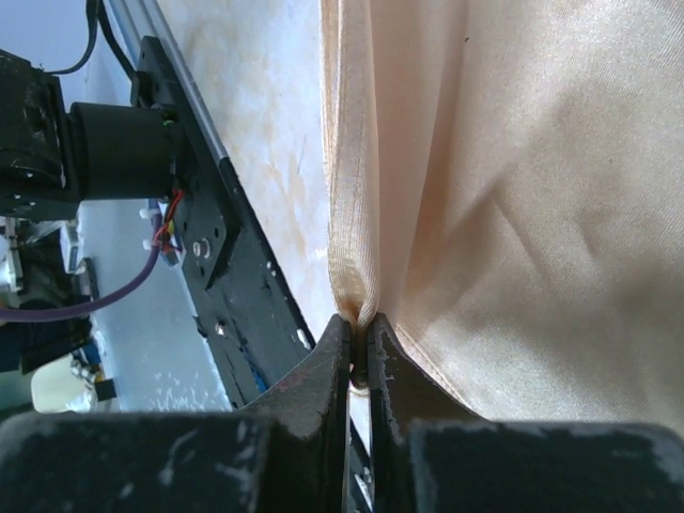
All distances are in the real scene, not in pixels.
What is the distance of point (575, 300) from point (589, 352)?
14 mm

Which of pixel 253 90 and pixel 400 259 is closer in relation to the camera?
pixel 400 259

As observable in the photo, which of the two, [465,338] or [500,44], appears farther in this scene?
[465,338]

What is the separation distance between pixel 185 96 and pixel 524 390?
300mm

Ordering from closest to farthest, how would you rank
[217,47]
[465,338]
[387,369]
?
[387,369] → [465,338] → [217,47]

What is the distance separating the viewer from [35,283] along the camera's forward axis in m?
2.514

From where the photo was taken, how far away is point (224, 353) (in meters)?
0.313

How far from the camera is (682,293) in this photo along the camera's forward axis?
0.098 meters

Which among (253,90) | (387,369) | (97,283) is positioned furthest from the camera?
(97,283)

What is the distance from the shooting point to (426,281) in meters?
0.164

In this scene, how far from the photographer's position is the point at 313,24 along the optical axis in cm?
20.3

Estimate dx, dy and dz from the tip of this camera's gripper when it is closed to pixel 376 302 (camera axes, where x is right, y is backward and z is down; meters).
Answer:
(0.004, 0.011, -0.008)

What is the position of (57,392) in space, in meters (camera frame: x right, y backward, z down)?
(-1.951, -3.292, 0.939)

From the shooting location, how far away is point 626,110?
10.4 cm

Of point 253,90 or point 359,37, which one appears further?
point 253,90

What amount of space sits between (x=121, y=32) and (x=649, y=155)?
1.582 ft

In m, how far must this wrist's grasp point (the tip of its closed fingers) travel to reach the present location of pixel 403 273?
0.023

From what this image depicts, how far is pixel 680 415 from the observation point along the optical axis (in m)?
0.101

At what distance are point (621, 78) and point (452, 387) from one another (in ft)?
0.352

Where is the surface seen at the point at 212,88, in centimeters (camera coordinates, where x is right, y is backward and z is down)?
(-8.2, -30.0, -10.7)

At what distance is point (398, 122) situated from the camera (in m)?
0.141

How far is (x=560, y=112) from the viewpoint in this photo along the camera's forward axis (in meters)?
0.117

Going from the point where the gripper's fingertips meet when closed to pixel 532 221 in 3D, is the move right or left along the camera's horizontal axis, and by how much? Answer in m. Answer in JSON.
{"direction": "right", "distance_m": 0.047}

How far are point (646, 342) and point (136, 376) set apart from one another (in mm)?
557

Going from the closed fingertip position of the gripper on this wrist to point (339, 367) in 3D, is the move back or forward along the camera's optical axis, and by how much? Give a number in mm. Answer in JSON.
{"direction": "back", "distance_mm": 50}

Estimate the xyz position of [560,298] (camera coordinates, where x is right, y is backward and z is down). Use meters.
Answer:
(0.060, -0.122, 0.012)

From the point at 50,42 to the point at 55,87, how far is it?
325mm
